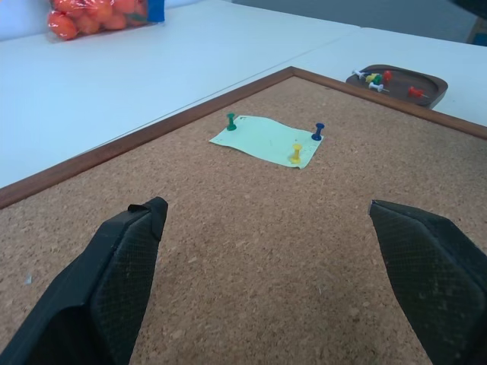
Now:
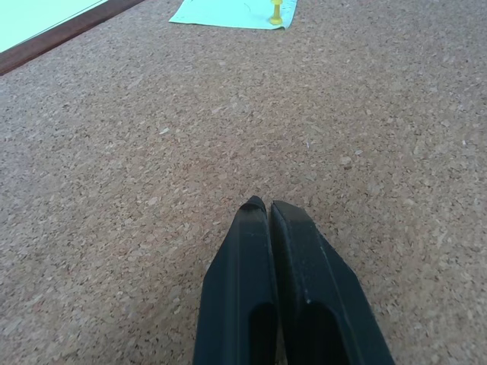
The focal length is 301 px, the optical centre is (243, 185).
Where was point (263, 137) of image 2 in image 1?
[281, 277]
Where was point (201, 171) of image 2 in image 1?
[223, 307]
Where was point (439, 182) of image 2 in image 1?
hidden
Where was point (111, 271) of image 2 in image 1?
out of view
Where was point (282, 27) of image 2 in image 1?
[299, 167]
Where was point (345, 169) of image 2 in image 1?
[353, 321]
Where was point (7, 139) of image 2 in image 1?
[51, 249]
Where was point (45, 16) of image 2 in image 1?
[98, 126]
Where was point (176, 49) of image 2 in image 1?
[208, 177]
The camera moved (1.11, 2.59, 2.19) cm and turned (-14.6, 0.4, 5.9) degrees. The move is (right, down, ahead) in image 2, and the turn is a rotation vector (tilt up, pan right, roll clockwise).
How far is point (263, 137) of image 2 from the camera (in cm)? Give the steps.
Match in image 1: (281, 277)
Lens distortion: small
Corrected for the turn = (281, 277) rotated by (14.6, -0.4, -5.9) degrees = (282, 194)
Shift in y = 194 - 137 = 57 px
Pixels from centre = 194 - 185 = 9 px
Depth = (focal length * move down - pixels from centre * move ahead) / shift = (301 * 2.59 - 9 * 2.19) / 57 = (779.59 - 19.71) / 57 = 759.88 / 57 = 13.3 cm
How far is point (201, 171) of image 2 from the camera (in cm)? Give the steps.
Match in image 1: (223, 307)
Lens distortion: small
Corrected for the turn = (223, 307) rotated by (14.6, -0.4, -5.9) degrees = (230, 226)
Shift in y = 226 - 171 = 55 px
Pixels from centre = 226 - 185 = 41 px
Depth = (focal length * move down - pixels from centre * move ahead) / shift = (301 * 2.59 - 41 * 2.19) / 55 = (779.59 - 89.79) / 55 = 689.8 / 55 = 12.5 cm
